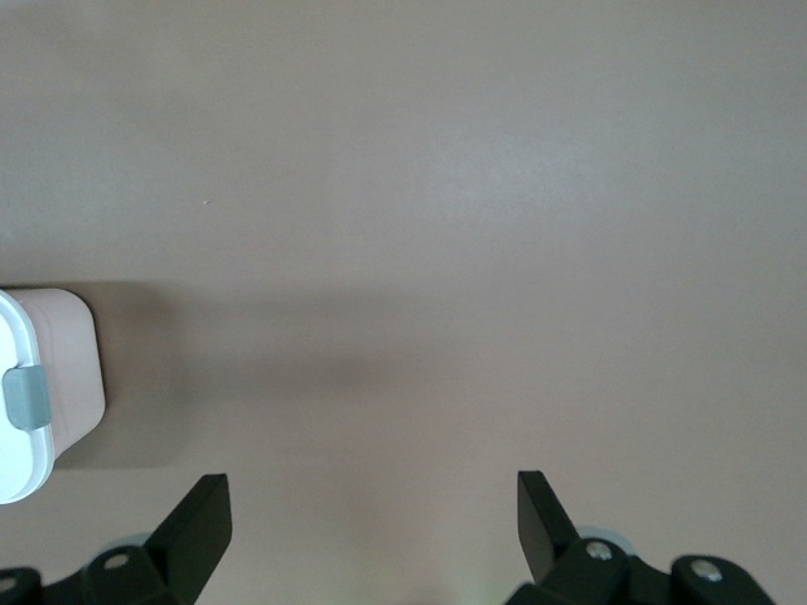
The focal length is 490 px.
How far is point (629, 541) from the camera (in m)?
0.65
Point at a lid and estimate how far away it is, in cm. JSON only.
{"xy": [27, 440], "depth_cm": 49.3}
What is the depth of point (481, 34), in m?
0.56
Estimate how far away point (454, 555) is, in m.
0.67
